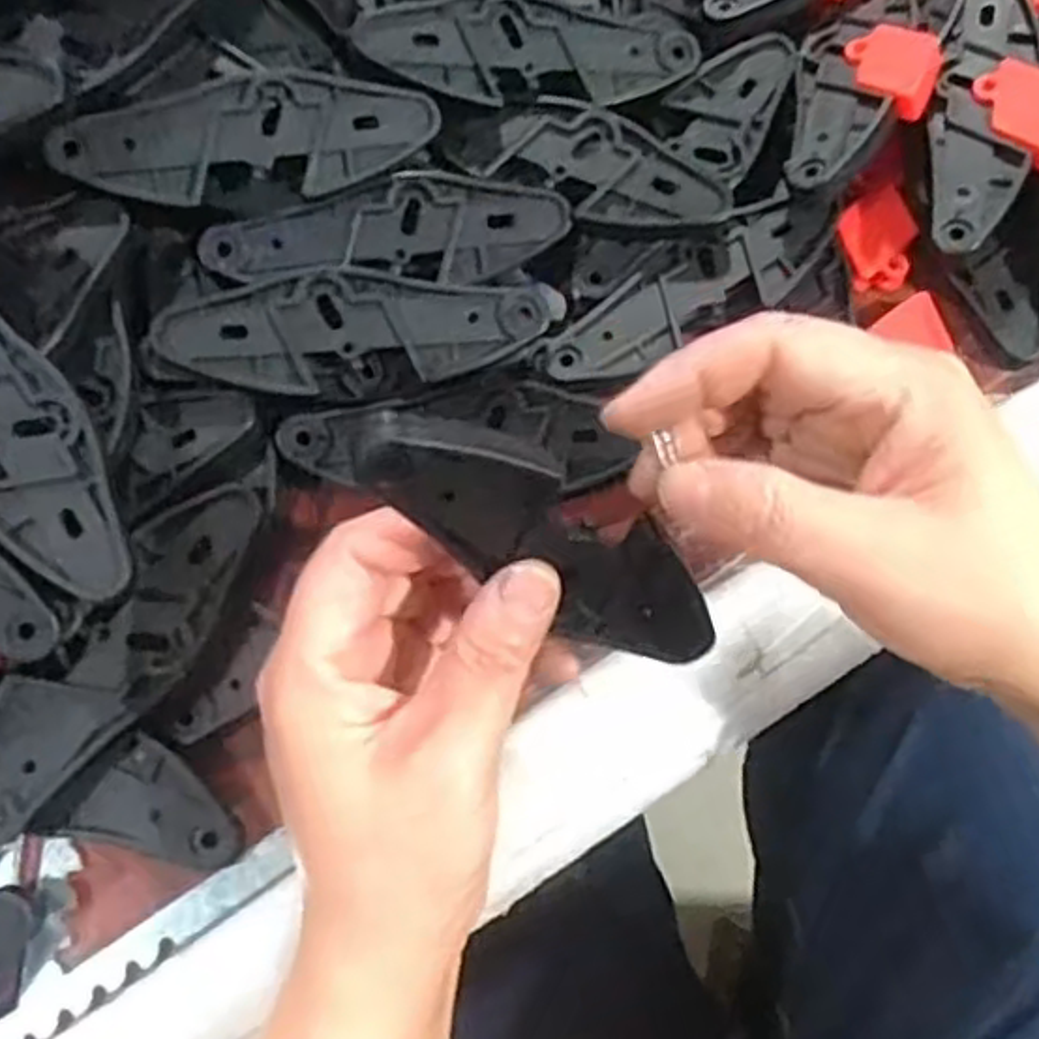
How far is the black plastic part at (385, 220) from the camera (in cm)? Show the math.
Endpoints: (205, 231), (569, 231)
Real span ~ 12.8 cm
Span in pixels = 569 - 205 = 364 px
Focal length ~ 1070 px
Depth = focal length * real span / span in pixels = 1070 * 12.8 / 364 = 37.6 cm
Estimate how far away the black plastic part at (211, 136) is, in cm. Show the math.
Endpoints: (43, 154), (442, 119)
Real span ~ 13.5 cm
Span in pixels = sqrt((442 - 43)**2 + (154 - 119)**2) = 401 px
Depth = focal length * real span / span in pixels = 1070 * 13.5 / 401 = 36.0 cm
